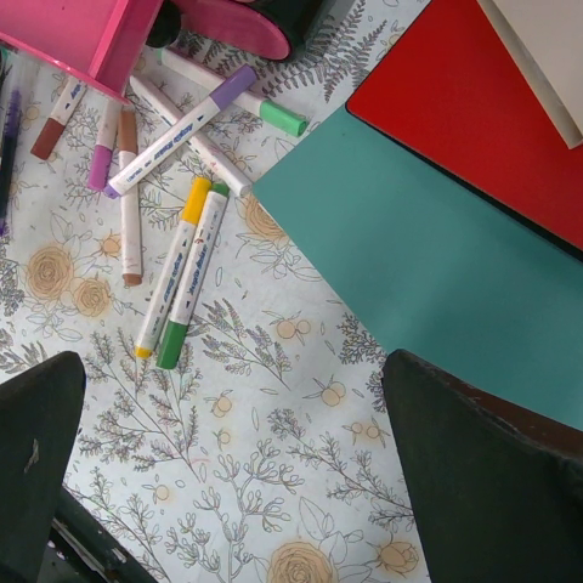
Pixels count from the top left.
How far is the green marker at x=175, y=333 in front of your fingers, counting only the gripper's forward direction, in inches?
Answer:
4.5
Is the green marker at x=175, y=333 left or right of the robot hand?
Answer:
left
